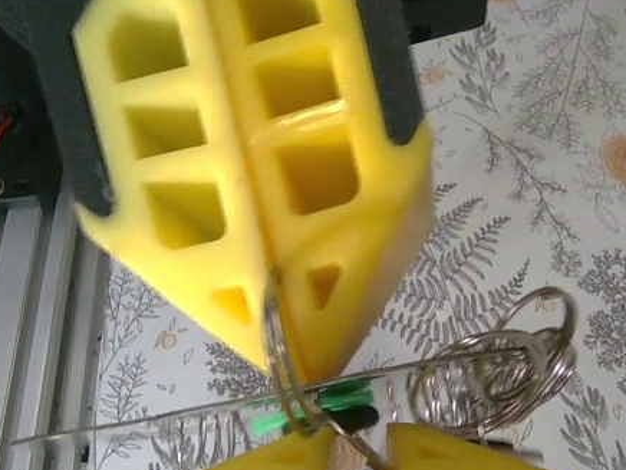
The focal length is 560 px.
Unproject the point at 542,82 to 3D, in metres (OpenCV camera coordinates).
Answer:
(0.155, -0.103, 0.367)

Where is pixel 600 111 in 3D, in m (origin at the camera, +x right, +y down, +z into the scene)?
(0.187, -0.080, 0.350)

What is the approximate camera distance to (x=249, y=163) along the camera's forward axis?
0.077 metres

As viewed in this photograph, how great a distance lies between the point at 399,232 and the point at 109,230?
40mm

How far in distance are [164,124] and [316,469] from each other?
52 mm

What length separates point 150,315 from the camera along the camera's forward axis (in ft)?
1.025

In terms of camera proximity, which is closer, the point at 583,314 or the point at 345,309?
the point at 345,309

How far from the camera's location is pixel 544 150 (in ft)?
1.114

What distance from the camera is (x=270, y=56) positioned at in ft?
0.248

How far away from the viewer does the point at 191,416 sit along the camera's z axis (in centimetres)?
28.1

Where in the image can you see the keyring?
(283, 357)

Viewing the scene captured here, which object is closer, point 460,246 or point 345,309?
point 345,309

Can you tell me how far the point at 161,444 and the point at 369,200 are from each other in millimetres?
244

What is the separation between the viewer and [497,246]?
311 mm

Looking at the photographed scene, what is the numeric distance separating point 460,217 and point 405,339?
82 mm

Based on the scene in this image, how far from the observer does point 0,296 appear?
1.077ft

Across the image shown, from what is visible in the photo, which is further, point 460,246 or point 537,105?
point 537,105

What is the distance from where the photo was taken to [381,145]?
7.4 cm

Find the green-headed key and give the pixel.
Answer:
[322,400]
